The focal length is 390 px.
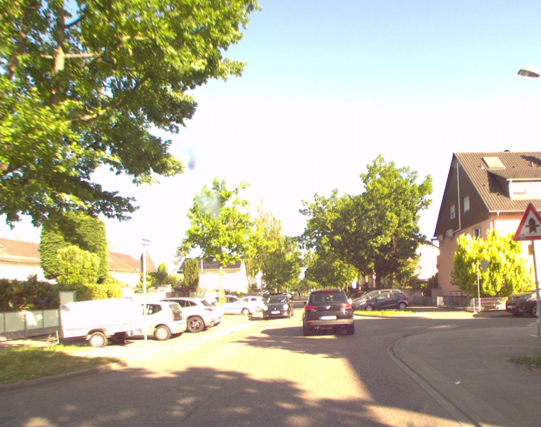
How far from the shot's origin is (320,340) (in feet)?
39.4

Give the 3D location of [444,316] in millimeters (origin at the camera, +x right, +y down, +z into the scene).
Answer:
(9895, 5615, 20683)

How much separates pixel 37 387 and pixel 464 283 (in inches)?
904

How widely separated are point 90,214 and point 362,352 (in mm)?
9960

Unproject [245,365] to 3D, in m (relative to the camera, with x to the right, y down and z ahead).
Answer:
(-0.52, 3.20, 8.17)

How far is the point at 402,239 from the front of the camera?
38304 millimetres

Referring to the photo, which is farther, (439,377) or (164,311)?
(164,311)

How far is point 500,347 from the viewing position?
27.2 ft

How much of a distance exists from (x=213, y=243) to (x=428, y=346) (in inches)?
718

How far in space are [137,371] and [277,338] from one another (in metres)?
5.62

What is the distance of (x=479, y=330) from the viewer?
41.3ft

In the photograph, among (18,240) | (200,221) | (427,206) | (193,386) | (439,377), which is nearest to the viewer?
(439,377)

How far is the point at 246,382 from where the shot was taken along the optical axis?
657cm

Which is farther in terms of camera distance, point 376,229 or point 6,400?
point 376,229

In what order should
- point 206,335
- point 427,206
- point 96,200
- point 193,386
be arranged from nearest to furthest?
point 193,386 < point 96,200 < point 206,335 < point 427,206

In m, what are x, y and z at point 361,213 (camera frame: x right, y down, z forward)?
(9.59, 0.03, 40.95)

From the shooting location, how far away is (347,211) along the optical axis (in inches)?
1323

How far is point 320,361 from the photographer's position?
834cm

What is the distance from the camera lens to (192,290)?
37172mm

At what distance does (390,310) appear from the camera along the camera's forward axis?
2736 cm

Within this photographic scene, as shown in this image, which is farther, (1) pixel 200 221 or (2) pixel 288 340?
(1) pixel 200 221

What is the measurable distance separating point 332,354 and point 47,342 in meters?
10.6

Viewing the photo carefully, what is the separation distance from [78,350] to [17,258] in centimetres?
3725
